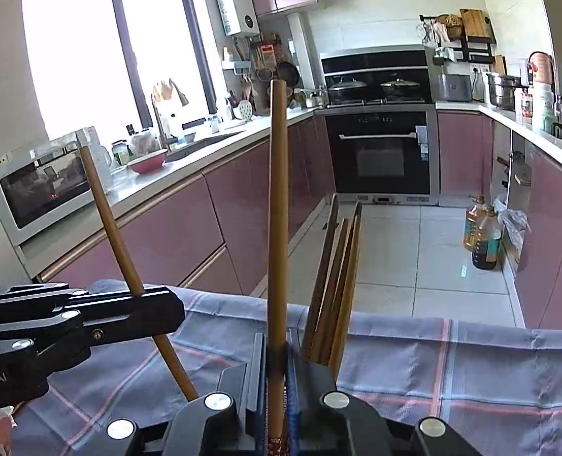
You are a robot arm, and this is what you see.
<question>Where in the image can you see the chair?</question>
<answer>No chair in view, so I can't say.</answer>
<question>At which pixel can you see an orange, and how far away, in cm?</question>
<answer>I can't find the orange in this picture.</answer>
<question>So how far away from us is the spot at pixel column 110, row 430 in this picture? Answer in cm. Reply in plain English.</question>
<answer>The camera is separated from the spot at pixel column 110, row 430 by 5.7 cm.</answer>
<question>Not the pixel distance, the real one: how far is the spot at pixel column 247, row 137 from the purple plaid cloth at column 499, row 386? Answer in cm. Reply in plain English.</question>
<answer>Measured in 3D, the distance from the spot at pixel column 247, row 137 to the purple plaid cloth at column 499, row 386 is 142.3 cm.</answer>
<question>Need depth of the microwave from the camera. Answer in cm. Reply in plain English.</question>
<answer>The scene depth at the microwave is 72.9 cm.</answer>
